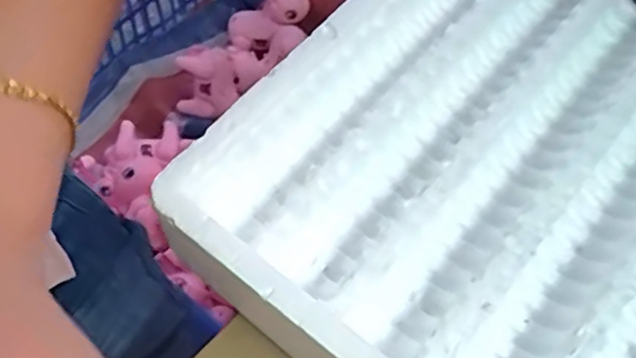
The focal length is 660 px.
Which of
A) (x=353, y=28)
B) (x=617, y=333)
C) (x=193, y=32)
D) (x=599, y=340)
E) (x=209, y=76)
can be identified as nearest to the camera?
(x=599, y=340)

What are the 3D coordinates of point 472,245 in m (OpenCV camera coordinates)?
(0.057, 0.024, 0.245)

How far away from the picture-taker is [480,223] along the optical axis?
25.0cm

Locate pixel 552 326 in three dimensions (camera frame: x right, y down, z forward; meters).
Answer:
(0.081, 0.051, 0.232)

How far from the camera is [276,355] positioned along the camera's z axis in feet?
0.76

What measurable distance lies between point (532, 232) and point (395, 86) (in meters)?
0.07

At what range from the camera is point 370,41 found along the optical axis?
0.28 metres

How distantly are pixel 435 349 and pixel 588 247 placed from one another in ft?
0.28

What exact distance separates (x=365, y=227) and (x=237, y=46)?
1.02 m

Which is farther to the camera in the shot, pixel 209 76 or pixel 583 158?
pixel 209 76

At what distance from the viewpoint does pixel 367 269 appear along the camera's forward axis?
21.4 cm

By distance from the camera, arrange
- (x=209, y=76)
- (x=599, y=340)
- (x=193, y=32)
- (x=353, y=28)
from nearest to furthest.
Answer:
1. (x=599, y=340)
2. (x=353, y=28)
3. (x=209, y=76)
4. (x=193, y=32)

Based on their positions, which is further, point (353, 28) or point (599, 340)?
point (353, 28)

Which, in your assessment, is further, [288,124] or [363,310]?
[288,124]

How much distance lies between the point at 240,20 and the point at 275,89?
1.00 metres

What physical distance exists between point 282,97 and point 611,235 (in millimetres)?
132

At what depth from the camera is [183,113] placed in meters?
1.15

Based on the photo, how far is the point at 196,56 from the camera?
1.11m

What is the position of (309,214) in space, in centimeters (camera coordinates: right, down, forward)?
(-0.3, 1.2, 22.9)

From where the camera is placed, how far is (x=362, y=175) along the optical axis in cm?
24.9

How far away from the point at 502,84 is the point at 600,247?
0.261 ft

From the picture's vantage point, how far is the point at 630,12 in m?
0.31

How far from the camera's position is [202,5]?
4.225 ft
